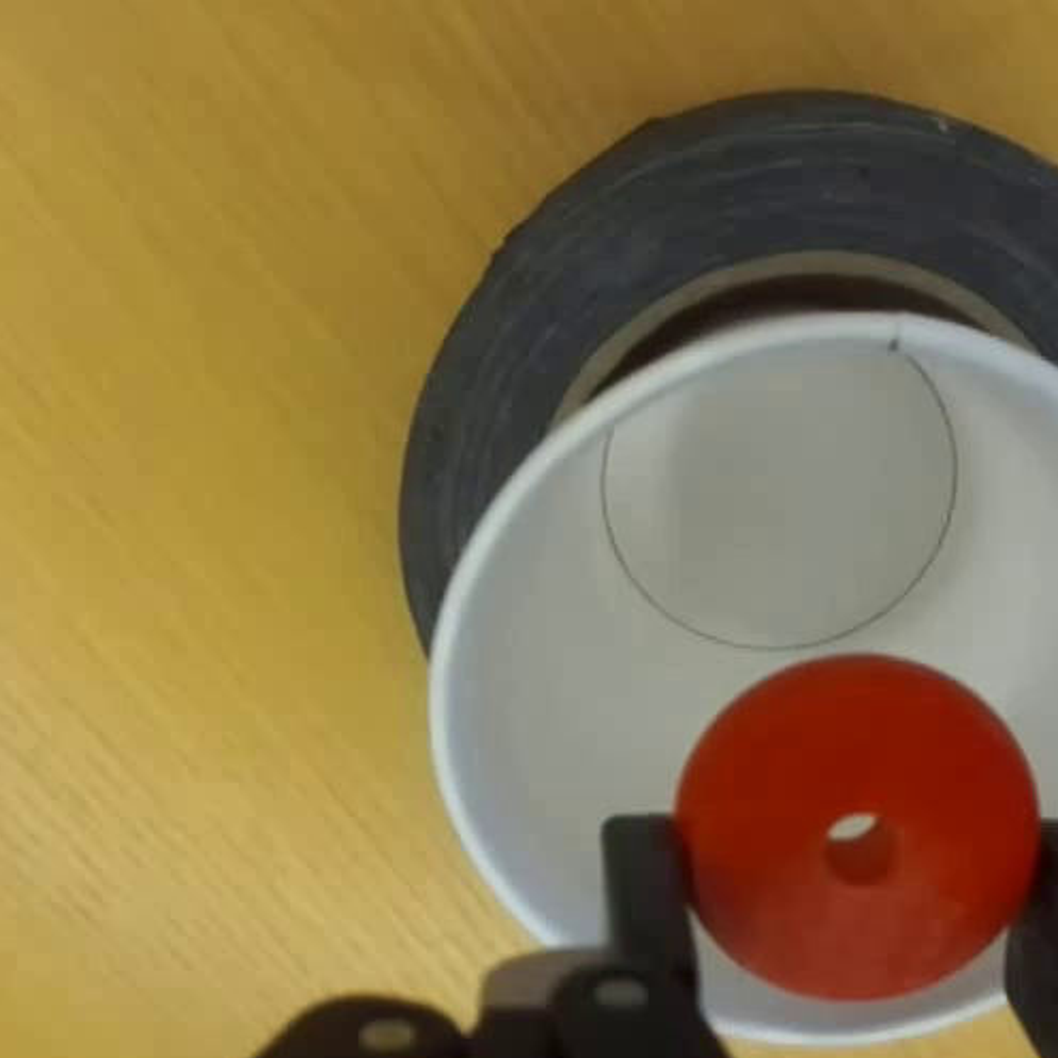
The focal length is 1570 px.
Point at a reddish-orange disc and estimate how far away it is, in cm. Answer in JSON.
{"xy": [852, 786], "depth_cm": 15.8}
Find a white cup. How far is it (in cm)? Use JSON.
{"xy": [852, 487], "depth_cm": 26.3}
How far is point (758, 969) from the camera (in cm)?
16.1
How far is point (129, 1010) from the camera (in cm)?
33.2
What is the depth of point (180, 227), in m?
0.266
